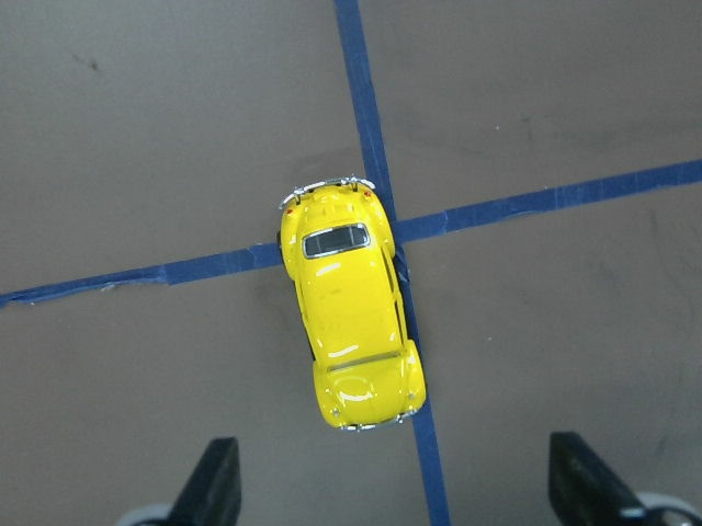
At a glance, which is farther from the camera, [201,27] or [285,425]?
[285,425]

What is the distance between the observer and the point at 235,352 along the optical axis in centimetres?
23.6

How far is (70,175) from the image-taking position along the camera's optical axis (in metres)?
0.221

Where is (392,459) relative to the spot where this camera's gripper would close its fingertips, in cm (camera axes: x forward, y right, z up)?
(8.7, 0.6, -3.7)

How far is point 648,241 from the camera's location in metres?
0.233

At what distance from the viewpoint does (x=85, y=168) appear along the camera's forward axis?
0.221 meters

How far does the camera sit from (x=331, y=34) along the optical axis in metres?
0.215

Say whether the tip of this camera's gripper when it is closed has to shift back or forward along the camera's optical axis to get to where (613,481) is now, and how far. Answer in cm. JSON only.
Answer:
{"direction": "back", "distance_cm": 4.3}

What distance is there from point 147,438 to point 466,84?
0.220m

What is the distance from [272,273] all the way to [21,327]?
0.118 meters

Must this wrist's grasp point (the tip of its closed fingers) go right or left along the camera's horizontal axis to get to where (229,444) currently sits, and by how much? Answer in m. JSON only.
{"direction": "left", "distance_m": 0.046}

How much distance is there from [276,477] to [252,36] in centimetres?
20.3

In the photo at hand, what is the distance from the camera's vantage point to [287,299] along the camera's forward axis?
233 millimetres

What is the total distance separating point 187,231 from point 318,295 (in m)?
0.071

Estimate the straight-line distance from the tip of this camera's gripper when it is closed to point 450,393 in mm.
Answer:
89

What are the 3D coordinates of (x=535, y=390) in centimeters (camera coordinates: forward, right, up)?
(24.3, 8.5, -6.3)

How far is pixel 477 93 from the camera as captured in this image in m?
0.221

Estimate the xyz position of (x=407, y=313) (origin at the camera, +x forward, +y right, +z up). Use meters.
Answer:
(0.236, 0.023, -0.025)

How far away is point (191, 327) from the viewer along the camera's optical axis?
0.233 meters

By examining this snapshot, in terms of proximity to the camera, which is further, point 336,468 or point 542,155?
point 336,468

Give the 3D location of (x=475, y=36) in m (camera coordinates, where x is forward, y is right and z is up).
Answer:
(0.217, 0.050, 0.096)

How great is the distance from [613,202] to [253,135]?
0.164m

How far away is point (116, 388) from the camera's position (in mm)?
237
